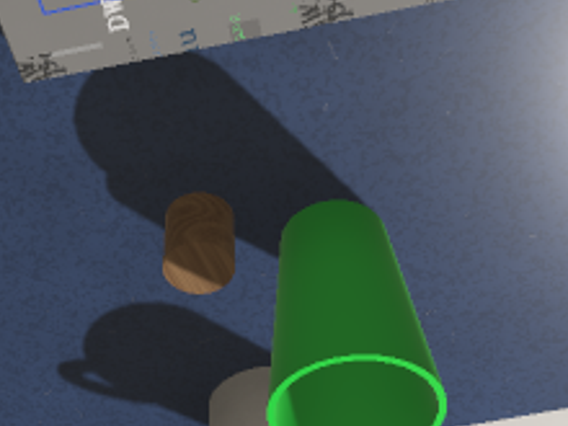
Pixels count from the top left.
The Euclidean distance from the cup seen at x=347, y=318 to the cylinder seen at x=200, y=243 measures seventy-four millimetres.
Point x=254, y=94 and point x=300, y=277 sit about seventy-eight millimetres from each other.
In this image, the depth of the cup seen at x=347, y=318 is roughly three hundred seventy millimetres.
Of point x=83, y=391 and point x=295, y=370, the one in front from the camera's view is point x=295, y=370.
